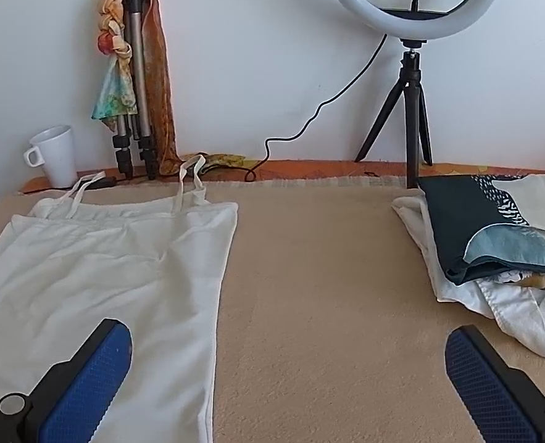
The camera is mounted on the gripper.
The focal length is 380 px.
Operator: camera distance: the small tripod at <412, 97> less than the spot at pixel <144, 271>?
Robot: nope
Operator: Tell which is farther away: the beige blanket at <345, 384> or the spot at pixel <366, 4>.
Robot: the spot at pixel <366, 4>
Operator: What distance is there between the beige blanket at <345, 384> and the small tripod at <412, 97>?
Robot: 16.0 in
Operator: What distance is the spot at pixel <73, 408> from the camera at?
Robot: 2.8 in
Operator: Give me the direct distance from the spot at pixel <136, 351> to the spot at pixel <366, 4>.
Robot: 18.9 in
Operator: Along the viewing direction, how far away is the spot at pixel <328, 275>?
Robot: 14.6 in
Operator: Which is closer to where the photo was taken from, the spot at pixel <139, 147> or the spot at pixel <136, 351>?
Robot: the spot at pixel <136, 351>
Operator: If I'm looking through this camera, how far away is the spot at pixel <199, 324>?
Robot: 12.1 in
